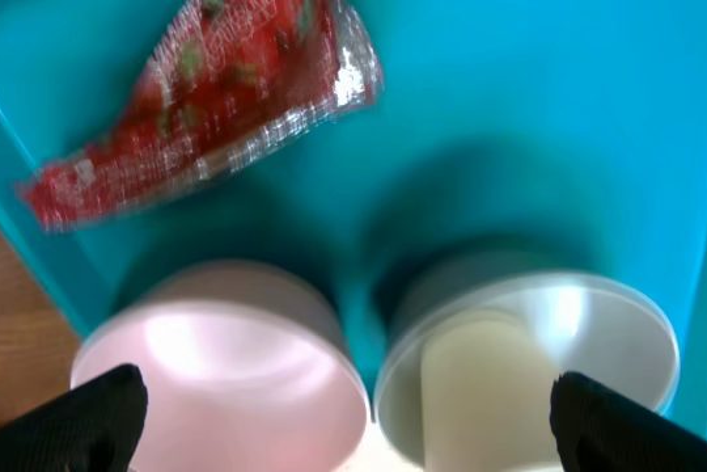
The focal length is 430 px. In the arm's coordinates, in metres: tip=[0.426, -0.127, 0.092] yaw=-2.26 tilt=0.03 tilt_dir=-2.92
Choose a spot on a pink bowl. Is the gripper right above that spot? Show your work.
Pink bowl: pixel (232, 340)
Where the gripper would land: (343, 213)
Offset right in the image ≈ -0.055 m
Offset up in the image ≈ -0.064 m
Image right, in the arm's axes = (cos(yaw), sin(yaw)) = (cos(-2.26), sin(-2.26)) = (-0.636, -0.772)
Image up, in the arm's axes = (-sin(yaw), cos(yaw)) = (0.772, -0.636)
Move = offset right × image right + offset up × image up = -0.055 × (-0.636, -0.772) + (-0.064) × (0.772, -0.636) = (-0.014, 0.083) m
Goal = tip + move = (0.426, -0.127) + (-0.014, 0.083) = (0.412, -0.044) m
Distance to move = √((-0.014)² + 0.083²) = 0.084 m
Lined up (within 0.02 m)? 0.084 ≥ 0.02, so no
